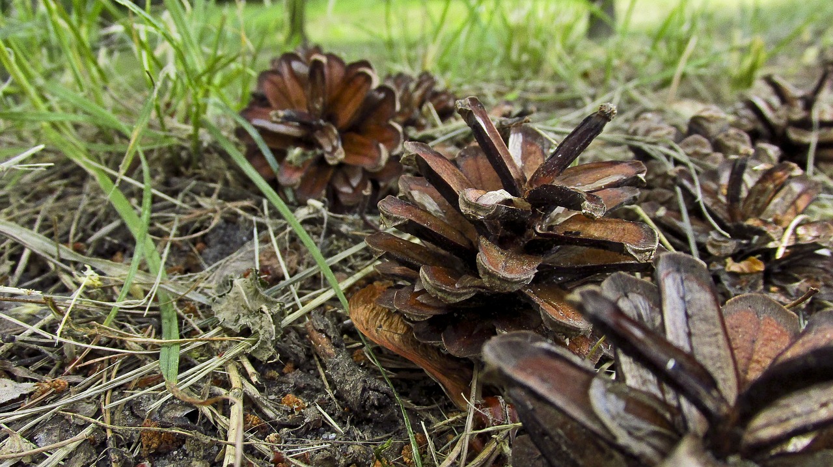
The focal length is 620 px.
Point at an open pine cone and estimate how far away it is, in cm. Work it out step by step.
Position in the image: (506, 232)
Edges: (379, 300), (644, 172)
Size in pixels = √((644 - 379)² + (300 - 172)²) = 294 px
Physical size ≈ 5.1 cm
Distance = focal length × physical size / size in pixels = 620 × 5.1 / 294 = 10.8 cm
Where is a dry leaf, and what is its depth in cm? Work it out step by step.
Position in the image: (250, 314)
Edges: (232, 281), (274, 354)
Size in pixels = √((274 - 232)² + (354 - 281)²) = 84 px
Physical size ≈ 1.6 cm
Distance = focal length × physical size / size in pixels = 620 × 1.6 / 84 = 11.8 cm
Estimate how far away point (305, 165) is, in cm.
15.1
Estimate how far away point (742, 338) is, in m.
0.090
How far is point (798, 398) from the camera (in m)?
0.076
